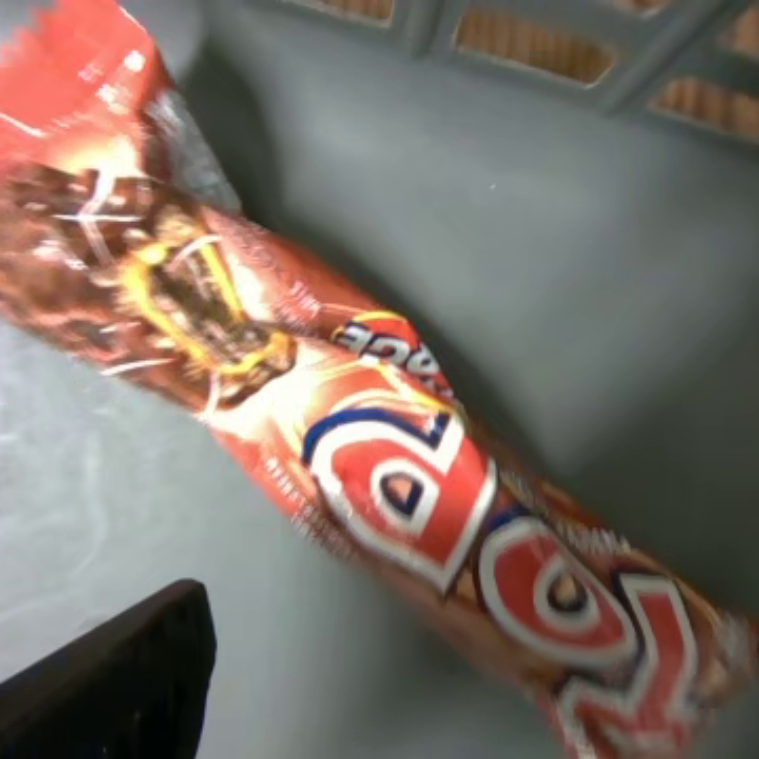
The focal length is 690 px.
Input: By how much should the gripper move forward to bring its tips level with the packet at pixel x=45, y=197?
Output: 26mm.
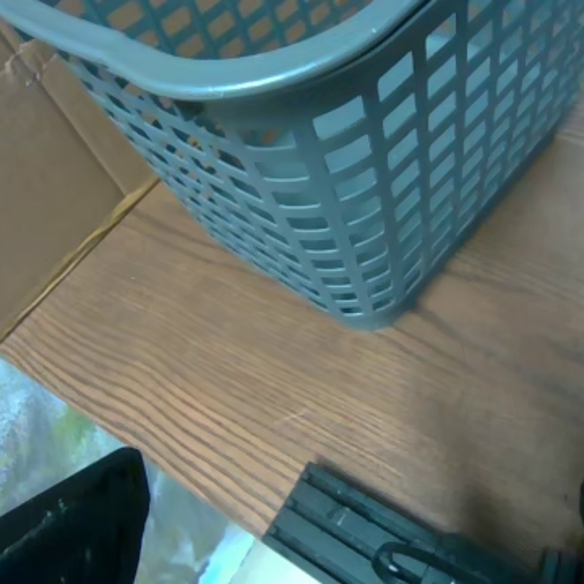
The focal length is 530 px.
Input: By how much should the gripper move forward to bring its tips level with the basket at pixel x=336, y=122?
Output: 172mm.
